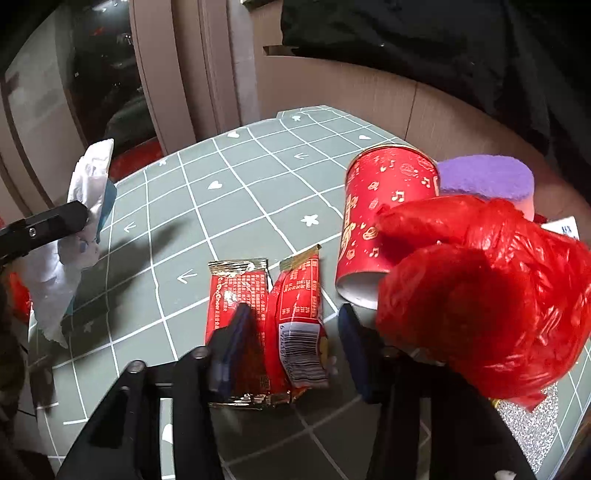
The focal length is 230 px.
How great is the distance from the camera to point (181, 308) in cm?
13.0

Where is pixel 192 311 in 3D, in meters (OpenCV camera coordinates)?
(-0.064, 0.038, 0.129)

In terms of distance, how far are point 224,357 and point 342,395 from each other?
0.216 feet

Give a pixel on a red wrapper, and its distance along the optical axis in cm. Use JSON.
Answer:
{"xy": [273, 324], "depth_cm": 11.3}

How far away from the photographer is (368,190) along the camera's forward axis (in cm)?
11.7

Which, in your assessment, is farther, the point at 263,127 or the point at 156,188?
the point at 263,127

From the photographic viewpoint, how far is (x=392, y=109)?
25.4 centimetres

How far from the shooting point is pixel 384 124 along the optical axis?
28.0 centimetres

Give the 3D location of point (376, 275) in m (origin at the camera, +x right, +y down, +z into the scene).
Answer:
(0.037, 0.011, 0.097)

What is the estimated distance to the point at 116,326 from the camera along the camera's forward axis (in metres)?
0.118

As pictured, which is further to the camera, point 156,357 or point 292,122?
point 292,122

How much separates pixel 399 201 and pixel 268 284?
0.088 m

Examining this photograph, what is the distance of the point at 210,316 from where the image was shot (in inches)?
4.71

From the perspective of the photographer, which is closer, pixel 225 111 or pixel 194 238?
pixel 194 238

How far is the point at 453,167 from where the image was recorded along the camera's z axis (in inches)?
5.57

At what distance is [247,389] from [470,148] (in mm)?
305

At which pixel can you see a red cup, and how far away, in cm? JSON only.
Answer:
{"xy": [383, 181], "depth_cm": 11.3}

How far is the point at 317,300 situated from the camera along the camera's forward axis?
11.4cm

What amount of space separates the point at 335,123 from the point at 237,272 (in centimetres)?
27.3
